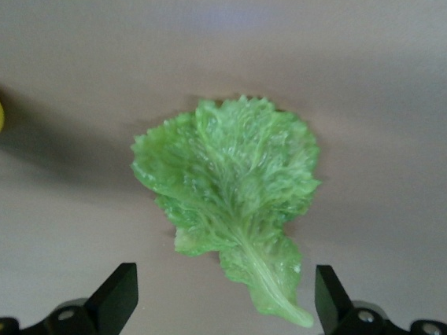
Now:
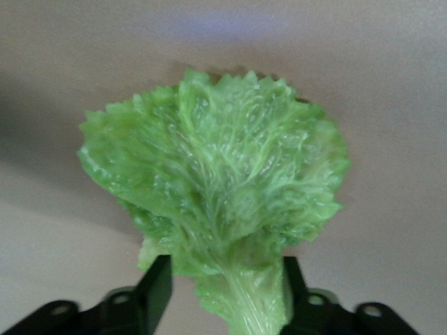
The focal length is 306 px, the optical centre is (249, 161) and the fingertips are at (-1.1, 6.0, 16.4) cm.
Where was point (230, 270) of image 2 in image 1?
[245, 241]
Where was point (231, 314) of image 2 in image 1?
[250, 278]
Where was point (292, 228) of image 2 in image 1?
[288, 206]
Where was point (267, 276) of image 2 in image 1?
[274, 245]
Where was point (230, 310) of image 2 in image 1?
[249, 275]
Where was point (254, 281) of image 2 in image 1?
[265, 249]
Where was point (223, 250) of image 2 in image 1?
[238, 225]
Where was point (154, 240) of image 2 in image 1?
[185, 229]
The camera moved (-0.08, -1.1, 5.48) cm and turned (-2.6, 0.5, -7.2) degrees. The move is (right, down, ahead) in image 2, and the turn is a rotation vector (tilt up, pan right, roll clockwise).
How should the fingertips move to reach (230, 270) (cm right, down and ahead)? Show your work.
Match in image 1: (245, 241)
Lens distortion: small
Without the rotation = (245, 241) rotated by (2.6, -0.5, 7.2) degrees = (233, 225)
Disparity in y = 225 − 270 = -45 px
Pixels from centre = 225 − 161 = 64 px
Depth = (focal length × move down − pixels from centre × move ahead) ÷ disparity = (306 × (-1.1) − 64 × 5.48) ÷ (-45) = (-336.6 − 350.72) ÷ (-45) = -687.32 ÷ (-45) = 15.3 cm
Right of the camera = (x − centre x) × depth ÷ focal length = (230 − 249) × 15.3 ÷ 306 = -0.9 cm
Down from the camera = (y − centre y) × depth ÷ focal length = (270 − 161) × 15.3 ÷ 306 = 5.5 cm
From the fingertips = (right, down, depth) − fingertips = (-0.9, 5.5, 15.3) − (-1.1, 6.0, 16.4) = (0.2, -0.5, -1.1) cm
Between the fingers? yes
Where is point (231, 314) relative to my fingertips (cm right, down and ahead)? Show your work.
Match in image 1: (250, 278)
Lens distortion: small
Without the rotation = (250, 278) rotated by (2.6, -0.5, 7.2) degrees = (234, 261)
Disparity in y = 261 − 314 = -53 px
Pixels from centre = 261 − 161 = 100 px
Depth = (focal length × move down − pixels from centre × move ahead) ÷ disparity = (306 × (-1.1) − 100 × 5.48) ÷ (-53) = (-336.6 − 548) ÷ (-53) = -884.6 ÷ (-53) = 16.7 cm
Right of the camera ≈ -1.0 cm
Down from the camera ≈ 8.5 cm
From the fingertips = (right, down, depth) − fingertips = (-1.0, 8.5, 16.7) − (-1.1, 6.0, 16.4) = (0.1, 2.5, 0.3) cm
Between the fingers? no
